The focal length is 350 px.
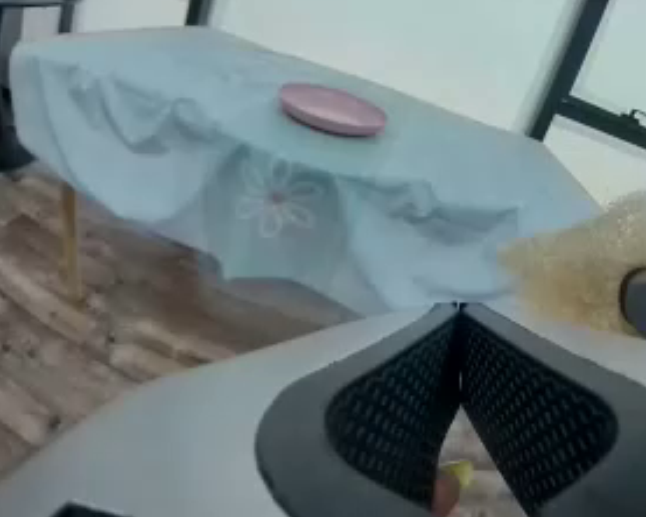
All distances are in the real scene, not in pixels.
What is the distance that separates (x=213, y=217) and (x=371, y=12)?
118.7cm

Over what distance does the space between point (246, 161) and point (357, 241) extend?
222 millimetres

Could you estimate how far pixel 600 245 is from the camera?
112 millimetres

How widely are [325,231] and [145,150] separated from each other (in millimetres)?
374

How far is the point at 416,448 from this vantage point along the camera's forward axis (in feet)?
0.34

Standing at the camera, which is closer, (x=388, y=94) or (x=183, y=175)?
(x=183, y=175)

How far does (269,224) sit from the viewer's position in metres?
0.64

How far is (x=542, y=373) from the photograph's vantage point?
0.07 m

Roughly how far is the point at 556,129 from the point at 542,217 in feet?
3.47

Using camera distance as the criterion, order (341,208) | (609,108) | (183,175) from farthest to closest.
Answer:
(609,108), (183,175), (341,208)

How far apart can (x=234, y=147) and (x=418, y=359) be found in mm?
545

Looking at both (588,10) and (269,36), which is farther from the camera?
(269,36)

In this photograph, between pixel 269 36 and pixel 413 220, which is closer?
pixel 413 220

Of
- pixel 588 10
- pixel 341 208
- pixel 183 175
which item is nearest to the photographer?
pixel 341 208

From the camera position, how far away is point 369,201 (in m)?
0.58

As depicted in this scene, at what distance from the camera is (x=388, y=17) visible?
1.25 m

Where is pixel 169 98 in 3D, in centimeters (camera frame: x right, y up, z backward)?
(-28.9, 25.7, -60.5)

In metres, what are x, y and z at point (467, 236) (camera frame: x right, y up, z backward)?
(0.247, 0.029, -0.591)

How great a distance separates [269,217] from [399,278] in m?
0.25

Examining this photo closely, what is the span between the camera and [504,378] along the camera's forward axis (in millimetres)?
89

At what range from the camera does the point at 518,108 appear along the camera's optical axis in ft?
4.28

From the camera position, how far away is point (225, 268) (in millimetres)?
722

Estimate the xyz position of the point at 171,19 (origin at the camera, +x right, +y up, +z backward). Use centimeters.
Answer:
(-83.2, 106.5, -151.8)
